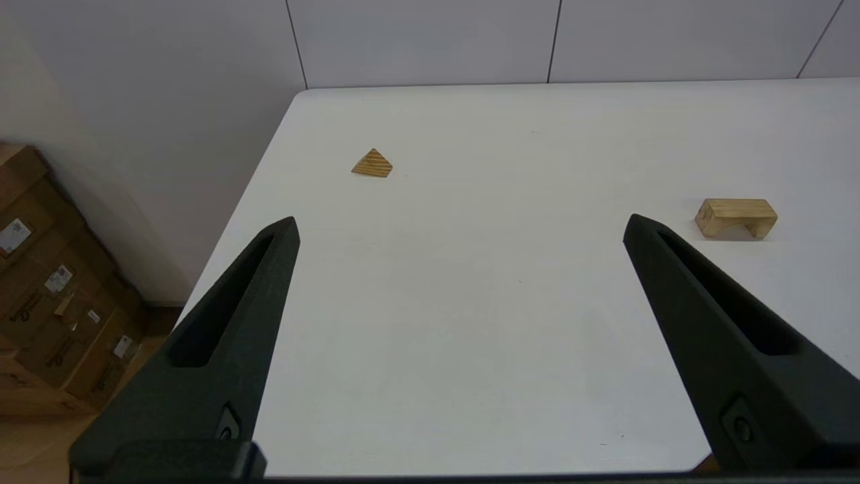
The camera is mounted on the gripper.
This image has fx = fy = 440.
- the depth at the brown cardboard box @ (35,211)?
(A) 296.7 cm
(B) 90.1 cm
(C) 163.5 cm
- B
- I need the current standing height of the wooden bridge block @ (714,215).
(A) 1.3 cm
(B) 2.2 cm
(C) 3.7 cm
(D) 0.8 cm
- C
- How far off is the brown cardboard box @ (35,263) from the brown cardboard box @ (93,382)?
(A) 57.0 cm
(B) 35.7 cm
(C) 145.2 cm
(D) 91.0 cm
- B
